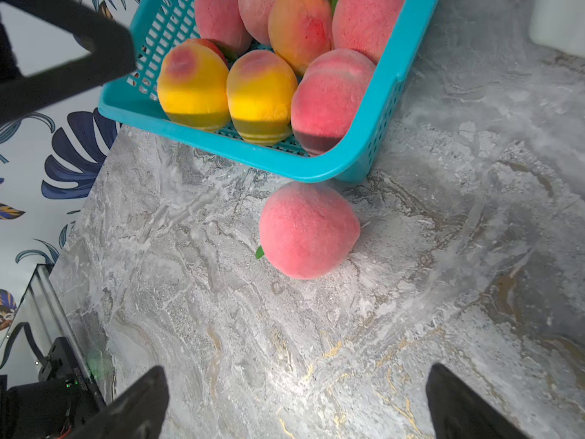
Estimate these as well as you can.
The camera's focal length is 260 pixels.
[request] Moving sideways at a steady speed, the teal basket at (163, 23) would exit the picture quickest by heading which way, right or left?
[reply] left
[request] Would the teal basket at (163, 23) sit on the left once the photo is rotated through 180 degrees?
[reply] no
